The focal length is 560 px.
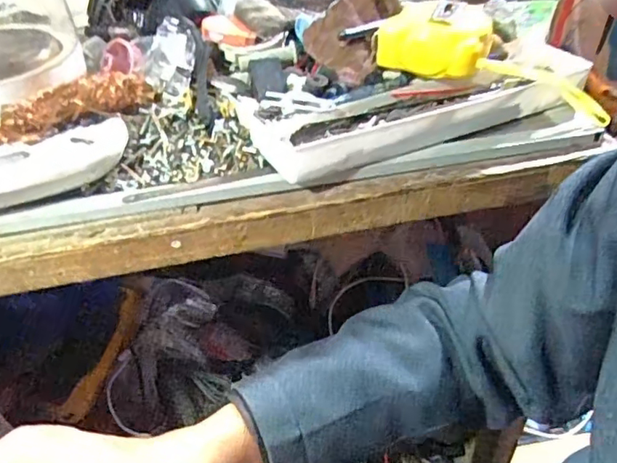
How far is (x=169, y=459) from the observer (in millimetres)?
305

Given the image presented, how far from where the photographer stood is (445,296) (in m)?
0.397

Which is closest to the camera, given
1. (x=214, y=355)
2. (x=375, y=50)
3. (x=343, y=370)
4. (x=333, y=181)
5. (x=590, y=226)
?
(x=590, y=226)

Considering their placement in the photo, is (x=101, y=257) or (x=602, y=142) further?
(x=602, y=142)

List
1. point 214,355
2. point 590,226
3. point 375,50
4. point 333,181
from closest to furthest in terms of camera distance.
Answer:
point 590,226 → point 333,181 → point 375,50 → point 214,355

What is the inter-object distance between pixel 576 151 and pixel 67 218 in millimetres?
374

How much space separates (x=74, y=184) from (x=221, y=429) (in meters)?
0.201

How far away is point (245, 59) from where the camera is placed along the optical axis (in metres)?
0.478

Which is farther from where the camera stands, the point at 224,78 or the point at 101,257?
the point at 224,78

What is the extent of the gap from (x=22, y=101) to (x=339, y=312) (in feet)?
1.526

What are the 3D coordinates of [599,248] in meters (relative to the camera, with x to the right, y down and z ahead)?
(0.145, 0.009, 0.281)

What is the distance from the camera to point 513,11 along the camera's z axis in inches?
78.40

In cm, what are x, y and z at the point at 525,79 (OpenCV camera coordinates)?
(16.9, -11.7, 45.4)

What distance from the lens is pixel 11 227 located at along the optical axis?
0.386 meters

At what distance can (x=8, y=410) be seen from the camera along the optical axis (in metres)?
0.636

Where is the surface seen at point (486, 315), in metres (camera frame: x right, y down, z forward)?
(0.116, 0.055, 0.362)

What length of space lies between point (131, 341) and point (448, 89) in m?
0.472

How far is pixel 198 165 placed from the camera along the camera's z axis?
420 mm

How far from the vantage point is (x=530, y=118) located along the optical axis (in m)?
0.459

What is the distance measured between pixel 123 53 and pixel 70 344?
0.379 m

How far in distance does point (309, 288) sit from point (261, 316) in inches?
2.96

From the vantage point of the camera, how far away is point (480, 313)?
37.1 centimetres
